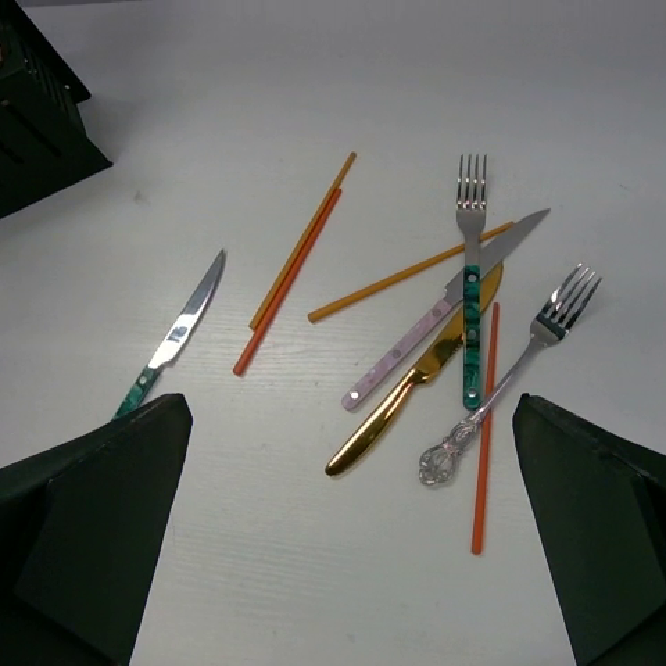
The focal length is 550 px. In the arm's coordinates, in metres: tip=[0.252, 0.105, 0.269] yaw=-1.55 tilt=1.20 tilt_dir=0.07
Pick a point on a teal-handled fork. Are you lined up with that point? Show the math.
Teal-handled fork: pixel (471, 264)
Going straight down, the gripper lands at: (407, 481)
Error right in the picture: about 0.057 m
Error up in the picture: about 0.165 m
Picture right, in the arm's axes = (cos(yaw), sin(yaw)) = (cos(-1.55), sin(-1.55)) = (0.021, -1.000)
Picture up, in the arm's axes = (-sin(yaw), cos(yaw)) = (1.000, 0.021)
Move = error right * picture right + error up * picture up = 0.057 * (0.021, -1.000) + 0.165 * (1.000, 0.021) = (0.166, -0.054) m
New position = tip + move = (0.252, 0.105) + (0.166, -0.054) = (0.418, 0.051) m
Length of the move = sqrt(0.166^2 + (-0.054)^2) = 0.175 m
Lined up (within 0.02 m)? 0.175 >= 0.02, so no
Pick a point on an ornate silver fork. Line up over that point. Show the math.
Ornate silver fork: pixel (519, 368)
Going straight down, the gripper lands at: (407, 481)
Error right in the picture: about 0.087 m
Error up in the picture: about 0.080 m
Picture right, in the arm's axes = (cos(yaw), sin(yaw)) = (cos(-1.55), sin(-1.55)) = (0.021, -1.000)
Picture up, in the arm's axes = (-sin(yaw), cos(yaw)) = (1.000, 0.021)
Move = error right * picture right + error up * picture up = 0.087 * (0.021, -1.000) + 0.080 * (1.000, 0.021) = (0.082, -0.085) m
New position = tip + move = (0.252, 0.105) + (0.082, -0.085) = (0.334, 0.020) m
Length of the move = sqrt(0.082^2 + (-0.085)^2) = 0.118 m
Lined up before the move (within 0.02 m)? 0.118 >= 0.02, so no
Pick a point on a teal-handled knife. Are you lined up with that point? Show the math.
Teal-handled knife: pixel (172, 340)
Going straight down, the gripper lands at: (407, 481)
Error right in the picture: about -0.193 m
Error up in the picture: about 0.118 m
Picture right, in the arm's axes = (cos(yaw), sin(yaw)) = (cos(-1.55), sin(-1.55)) = (0.021, -1.000)
Picture up, in the arm's axes = (-sin(yaw), cos(yaw)) = (1.000, 0.021)
Move = error right * picture right + error up * picture up = -0.193 * (0.021, -1.000) + 0.118 * (1.000, 0.021) = (0.114, 0.195) m
New position = tip + move = (0.252, 0.105) + (0.114, 0.195) = (0.366, 0.300) m
Length of the move = sqrt(0.114^2 + 0.195^2) = 0.226 m
Lined up (within 0.02 m)? 0.226 >= 0.02, so no
